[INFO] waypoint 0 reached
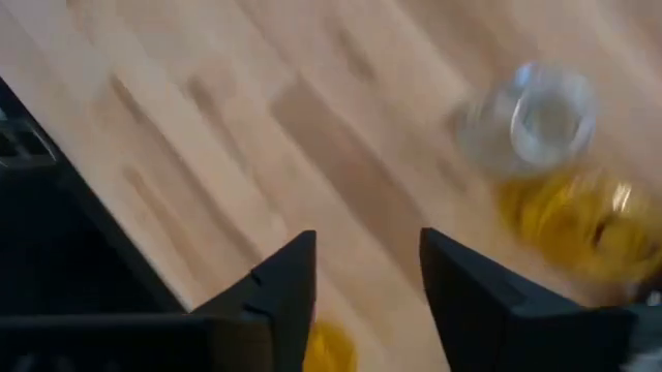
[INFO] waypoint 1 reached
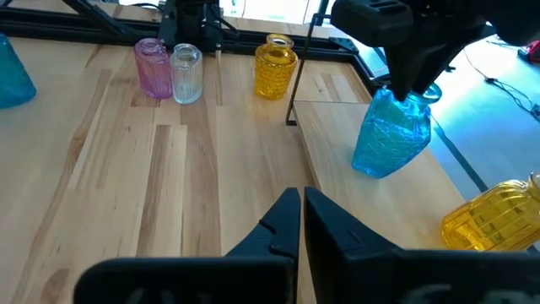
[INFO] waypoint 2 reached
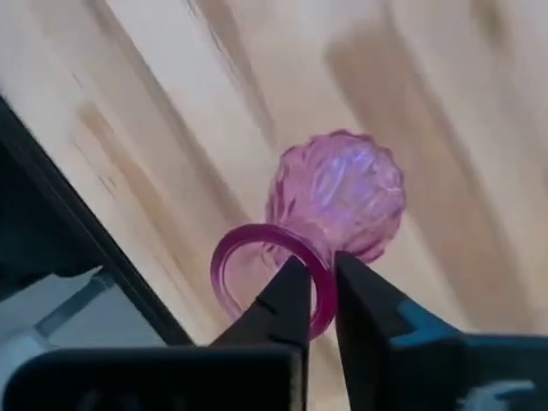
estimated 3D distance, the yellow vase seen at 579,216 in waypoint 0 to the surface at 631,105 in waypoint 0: 3.4 inches
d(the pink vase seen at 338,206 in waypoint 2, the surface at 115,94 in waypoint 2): 6.4 inches
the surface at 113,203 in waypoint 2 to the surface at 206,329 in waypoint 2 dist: 4.4 inches
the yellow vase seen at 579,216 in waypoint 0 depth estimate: 9.0 inches
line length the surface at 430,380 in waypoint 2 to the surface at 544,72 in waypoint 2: 8.0 inches
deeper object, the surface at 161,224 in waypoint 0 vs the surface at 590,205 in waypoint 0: the surface at 161,224 in waypoint 0
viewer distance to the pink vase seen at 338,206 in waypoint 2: 5.2 inches
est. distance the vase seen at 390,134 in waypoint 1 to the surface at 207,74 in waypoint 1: 14.3 inches
